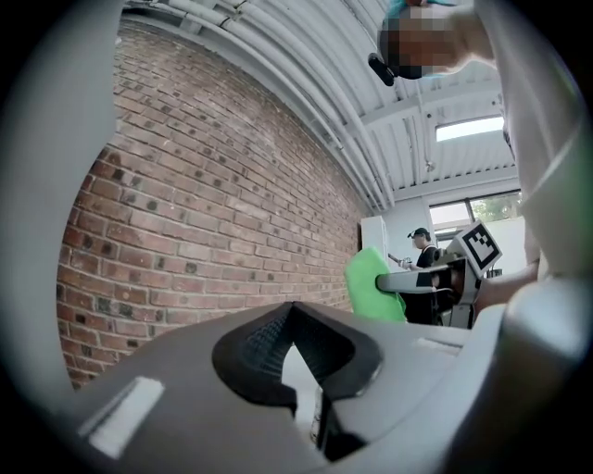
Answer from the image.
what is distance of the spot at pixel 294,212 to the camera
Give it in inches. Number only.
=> 34.6
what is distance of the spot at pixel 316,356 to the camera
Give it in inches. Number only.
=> 3.0
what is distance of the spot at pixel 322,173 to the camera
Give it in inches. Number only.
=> 50.6
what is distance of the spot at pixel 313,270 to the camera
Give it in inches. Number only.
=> 37.8
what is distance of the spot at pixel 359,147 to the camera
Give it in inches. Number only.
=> 65.6
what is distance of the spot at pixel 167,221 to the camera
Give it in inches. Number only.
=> 15.0
